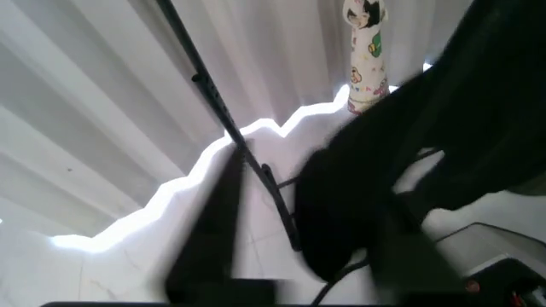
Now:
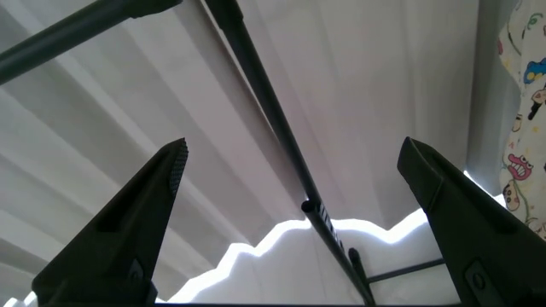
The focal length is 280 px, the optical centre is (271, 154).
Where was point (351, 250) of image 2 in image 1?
[263, 165]
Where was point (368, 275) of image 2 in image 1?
[278, 183]
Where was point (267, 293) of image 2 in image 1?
hidden
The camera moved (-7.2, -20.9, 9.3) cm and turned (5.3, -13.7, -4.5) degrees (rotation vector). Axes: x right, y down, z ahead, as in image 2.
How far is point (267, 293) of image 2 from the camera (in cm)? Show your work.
In image 1: hidden, so can't triangulate
Depth ≈ 109.3 cm
